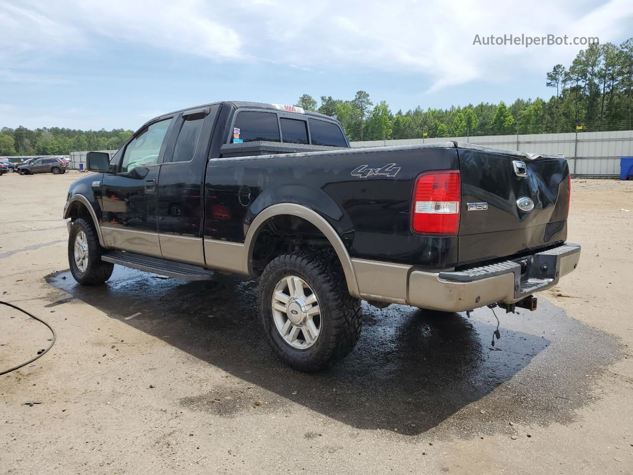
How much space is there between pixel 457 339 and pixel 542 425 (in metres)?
1.49

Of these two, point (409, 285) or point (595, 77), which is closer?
point (409, 285)

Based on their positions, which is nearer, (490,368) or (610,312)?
(490,368)

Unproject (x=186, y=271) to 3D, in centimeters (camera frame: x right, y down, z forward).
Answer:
(-122, 32, 448)

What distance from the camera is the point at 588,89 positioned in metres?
69.4

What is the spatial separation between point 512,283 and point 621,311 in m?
2.74

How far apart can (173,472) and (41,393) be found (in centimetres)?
146

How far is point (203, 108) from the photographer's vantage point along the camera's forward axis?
461 cm

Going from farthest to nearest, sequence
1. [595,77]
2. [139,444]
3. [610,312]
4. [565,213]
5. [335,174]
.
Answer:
[595,77], [610,312], [565,213], [335,174], [139,444]

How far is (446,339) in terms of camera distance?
170 inches

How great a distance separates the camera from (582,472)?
7.86ft

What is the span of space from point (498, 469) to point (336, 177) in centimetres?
194

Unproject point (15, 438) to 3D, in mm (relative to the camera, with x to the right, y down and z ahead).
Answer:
(-1724, 1149, 2732)

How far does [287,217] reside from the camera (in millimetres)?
3721

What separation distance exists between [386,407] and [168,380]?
1.59 meters

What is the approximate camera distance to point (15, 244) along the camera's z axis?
9.38m

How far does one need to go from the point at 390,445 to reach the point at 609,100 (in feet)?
255

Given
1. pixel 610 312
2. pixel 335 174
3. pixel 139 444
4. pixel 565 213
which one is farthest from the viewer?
pixel 610 312

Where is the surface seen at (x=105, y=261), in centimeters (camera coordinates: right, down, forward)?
(-253, 28, 571)

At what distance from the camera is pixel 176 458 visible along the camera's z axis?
2.53 m

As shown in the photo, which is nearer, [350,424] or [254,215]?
[350,424]

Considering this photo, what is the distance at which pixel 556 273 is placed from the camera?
349cm

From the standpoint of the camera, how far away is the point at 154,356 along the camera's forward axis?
3918mm
